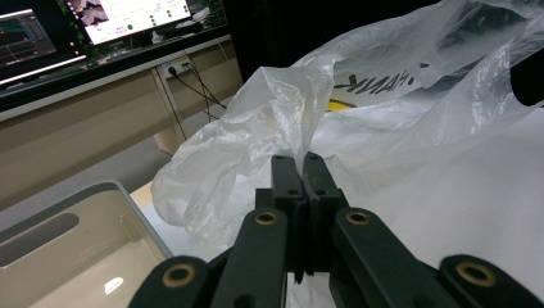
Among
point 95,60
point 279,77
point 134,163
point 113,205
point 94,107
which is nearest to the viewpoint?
point 279,77

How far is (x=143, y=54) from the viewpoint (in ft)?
3.37

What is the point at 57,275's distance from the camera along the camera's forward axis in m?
0.31

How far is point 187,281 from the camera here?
5.5 centimetres

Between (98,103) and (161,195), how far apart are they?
4.752 ft

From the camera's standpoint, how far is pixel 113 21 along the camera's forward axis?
5.042 feet

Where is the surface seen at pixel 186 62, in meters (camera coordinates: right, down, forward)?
(-0.492, -0.532, 1.604)

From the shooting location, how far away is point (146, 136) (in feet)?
5.23

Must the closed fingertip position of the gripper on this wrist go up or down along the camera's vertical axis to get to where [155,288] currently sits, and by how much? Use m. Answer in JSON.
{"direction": "down", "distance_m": 0.018}

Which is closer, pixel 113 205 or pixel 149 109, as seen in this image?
pixel 113 205

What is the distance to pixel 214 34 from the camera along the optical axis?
1.25 meters

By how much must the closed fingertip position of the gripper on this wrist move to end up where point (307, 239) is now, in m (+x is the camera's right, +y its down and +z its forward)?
(0.001, 0.018, -0.031)

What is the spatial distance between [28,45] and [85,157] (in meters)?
0.65

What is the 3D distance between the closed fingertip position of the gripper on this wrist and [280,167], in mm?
7

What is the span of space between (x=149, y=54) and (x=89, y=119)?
590 mm

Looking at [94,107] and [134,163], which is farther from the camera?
[134,163]

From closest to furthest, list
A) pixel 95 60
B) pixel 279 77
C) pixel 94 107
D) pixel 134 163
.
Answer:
pixel 279 77, pixel 94 107, pixel 95 60, pixel 134 163

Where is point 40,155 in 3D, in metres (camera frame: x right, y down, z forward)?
(-1.065, 0.008, 1.269)

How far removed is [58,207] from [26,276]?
3.04 inches

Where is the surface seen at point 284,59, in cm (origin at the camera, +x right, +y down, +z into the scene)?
(6.3, -48.2, 141.7)

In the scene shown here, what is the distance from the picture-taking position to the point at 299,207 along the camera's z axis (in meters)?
0.08

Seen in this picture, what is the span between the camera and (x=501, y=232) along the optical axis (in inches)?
9.86

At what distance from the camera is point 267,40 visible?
1.39 meters

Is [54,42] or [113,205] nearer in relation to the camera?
[113,205]

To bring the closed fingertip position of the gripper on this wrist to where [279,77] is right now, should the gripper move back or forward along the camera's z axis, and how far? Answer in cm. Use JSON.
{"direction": "forward", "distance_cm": 6.0}

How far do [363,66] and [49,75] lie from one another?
1873 millimetres

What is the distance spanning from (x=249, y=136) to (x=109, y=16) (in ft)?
5.82
